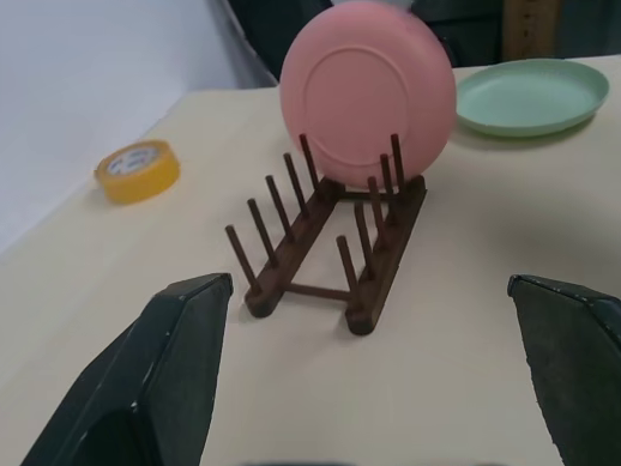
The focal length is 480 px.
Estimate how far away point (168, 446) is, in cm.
6.6
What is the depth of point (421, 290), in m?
0.40
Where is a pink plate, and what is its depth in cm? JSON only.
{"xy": [367, 76], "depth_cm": 44.6}
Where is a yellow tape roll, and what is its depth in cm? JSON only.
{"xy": [140, 169], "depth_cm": 60.6}
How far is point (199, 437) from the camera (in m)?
0.08
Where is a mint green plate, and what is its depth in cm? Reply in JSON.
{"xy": [530, 97], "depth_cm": 60.0}
